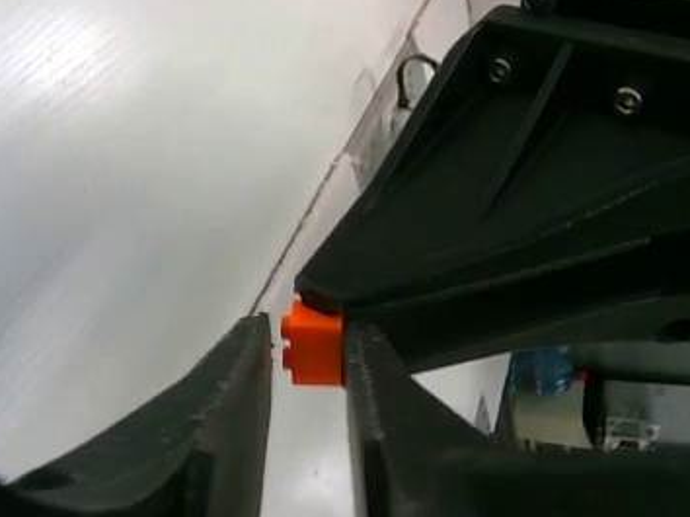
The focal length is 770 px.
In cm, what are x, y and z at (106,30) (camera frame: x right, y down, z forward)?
(-10.6, -10.1, 33.5)

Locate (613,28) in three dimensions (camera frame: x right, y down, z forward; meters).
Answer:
(0.060, -0.052, 0.171)

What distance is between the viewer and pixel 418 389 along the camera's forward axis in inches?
4.26

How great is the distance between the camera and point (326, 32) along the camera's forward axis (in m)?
0.549

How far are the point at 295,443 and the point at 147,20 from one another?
0.283m

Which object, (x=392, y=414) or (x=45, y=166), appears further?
(x=45, y=166)

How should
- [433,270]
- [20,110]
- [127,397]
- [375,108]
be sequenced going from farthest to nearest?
1. [375,108]
2. [127,397]
3. [20,110]
4. [433,270]

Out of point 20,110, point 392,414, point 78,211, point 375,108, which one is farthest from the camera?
point 375,108

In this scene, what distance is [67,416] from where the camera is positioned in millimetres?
319

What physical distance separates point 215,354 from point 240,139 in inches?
13.20

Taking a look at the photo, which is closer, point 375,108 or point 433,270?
point 433,270

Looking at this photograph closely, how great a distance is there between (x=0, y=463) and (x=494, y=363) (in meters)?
0.864

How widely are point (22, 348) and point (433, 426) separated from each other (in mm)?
245

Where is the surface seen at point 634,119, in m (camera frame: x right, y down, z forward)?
(0.063, -0.030, 0.166)

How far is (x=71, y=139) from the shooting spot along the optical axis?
1.041 feet

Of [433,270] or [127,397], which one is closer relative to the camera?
[433,270]

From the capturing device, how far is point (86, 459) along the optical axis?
3.16 inches

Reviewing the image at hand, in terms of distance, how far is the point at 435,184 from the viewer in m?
0.161

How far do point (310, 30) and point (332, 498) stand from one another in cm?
33.5

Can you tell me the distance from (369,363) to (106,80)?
26.1cm

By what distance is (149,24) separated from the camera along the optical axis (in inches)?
14.27

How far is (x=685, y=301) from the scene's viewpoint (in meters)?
0.166

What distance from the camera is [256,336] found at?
0.468 ft
